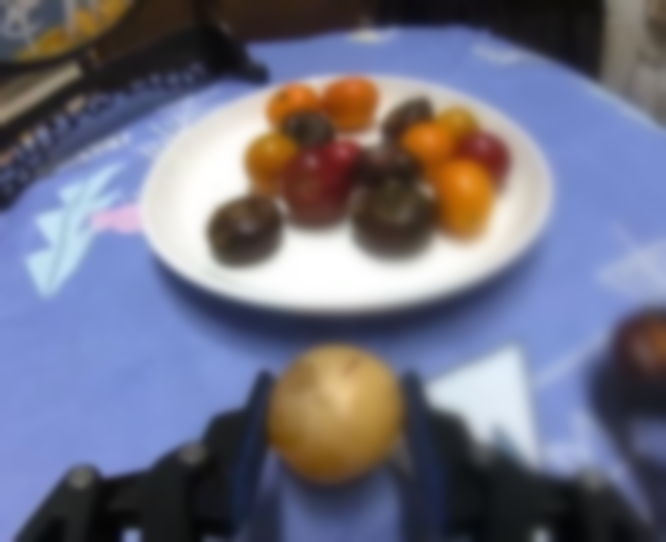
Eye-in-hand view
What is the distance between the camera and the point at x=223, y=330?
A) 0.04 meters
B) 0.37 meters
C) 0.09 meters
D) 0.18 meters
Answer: D
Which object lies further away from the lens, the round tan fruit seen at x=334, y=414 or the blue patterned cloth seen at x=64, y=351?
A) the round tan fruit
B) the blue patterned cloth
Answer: B
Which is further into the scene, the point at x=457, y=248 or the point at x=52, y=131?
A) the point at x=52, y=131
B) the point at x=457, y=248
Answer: A
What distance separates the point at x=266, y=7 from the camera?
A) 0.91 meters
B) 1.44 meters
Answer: A
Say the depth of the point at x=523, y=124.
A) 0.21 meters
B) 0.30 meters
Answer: B
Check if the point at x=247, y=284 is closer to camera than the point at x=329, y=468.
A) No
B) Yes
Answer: A
